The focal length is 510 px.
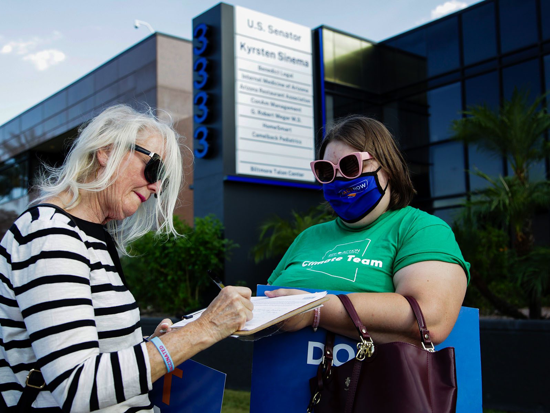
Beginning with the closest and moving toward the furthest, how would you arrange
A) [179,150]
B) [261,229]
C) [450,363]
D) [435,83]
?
[450,363] < [179,150] < [261,229] < [435,83]

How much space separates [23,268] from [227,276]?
830 centimetres

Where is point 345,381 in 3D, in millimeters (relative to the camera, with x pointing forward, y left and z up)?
(1720, -239, -588)

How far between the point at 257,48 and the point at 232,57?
726 mm

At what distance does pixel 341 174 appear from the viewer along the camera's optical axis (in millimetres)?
2208

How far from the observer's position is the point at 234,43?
1046cm

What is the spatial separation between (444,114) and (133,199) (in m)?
13.2

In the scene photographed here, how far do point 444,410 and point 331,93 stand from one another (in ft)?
40.0

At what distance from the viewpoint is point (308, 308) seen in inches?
63.7

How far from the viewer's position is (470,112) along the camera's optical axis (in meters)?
7.24

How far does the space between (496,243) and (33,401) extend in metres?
7.53

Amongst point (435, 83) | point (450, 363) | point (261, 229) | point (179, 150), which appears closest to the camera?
point (450, 363)

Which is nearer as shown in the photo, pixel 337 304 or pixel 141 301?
pixel 337 304

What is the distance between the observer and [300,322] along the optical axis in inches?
75.0

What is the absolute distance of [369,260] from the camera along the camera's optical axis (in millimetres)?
2003

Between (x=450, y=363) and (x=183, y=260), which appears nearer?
(x=450, y=363)

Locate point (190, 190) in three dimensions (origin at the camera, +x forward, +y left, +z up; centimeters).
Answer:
(1522, 251, 48)

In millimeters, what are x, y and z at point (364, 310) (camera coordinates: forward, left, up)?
(1781, -313, -362)

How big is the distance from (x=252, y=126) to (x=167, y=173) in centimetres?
863

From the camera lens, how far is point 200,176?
34.7ft

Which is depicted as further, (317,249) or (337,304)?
(317,249)

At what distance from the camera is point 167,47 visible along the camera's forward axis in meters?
16.1

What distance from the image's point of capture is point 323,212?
380 inches
